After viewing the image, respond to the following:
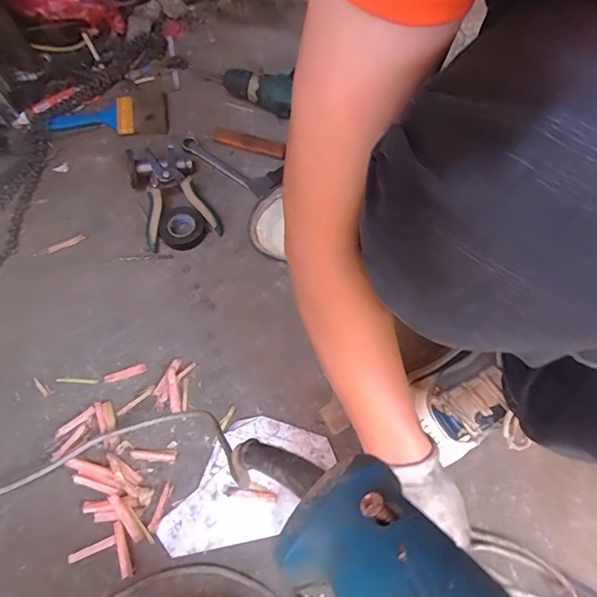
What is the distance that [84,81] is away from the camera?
799 millimetres

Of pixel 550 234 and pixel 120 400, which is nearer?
pixel 550 234

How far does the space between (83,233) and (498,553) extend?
2.176 feet

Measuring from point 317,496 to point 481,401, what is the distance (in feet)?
1.20

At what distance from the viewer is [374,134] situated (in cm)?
27.2

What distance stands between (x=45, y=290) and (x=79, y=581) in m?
0.36

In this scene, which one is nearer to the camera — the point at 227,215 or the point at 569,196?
the point at 569,196

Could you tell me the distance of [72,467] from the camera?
1.704 ft

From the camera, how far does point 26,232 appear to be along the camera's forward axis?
0.66 m

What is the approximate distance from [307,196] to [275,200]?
10.48 inches

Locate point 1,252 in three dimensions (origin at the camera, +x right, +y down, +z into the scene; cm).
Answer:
(-41.9, -6.5, 64.4)

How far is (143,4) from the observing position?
2.653 ft

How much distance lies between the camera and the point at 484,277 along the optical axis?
158mm

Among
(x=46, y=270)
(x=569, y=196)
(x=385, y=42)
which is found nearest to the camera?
(x=569, y=196)

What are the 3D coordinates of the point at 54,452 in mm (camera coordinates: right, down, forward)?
(-283, 179, 529)

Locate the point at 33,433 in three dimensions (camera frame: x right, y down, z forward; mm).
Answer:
(-316, 160, 543)

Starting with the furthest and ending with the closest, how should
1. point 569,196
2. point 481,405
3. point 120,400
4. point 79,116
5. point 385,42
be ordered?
point 79,116
point 120,400
point 481,405
point 385,42
point 569,196

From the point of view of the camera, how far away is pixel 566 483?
0.53m

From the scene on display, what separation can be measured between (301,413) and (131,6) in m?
0.75

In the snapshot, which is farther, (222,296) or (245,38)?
(245,38)

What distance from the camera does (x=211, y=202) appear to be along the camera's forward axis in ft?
2.24

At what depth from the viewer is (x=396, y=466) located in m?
0.39

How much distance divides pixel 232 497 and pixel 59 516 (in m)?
0.19
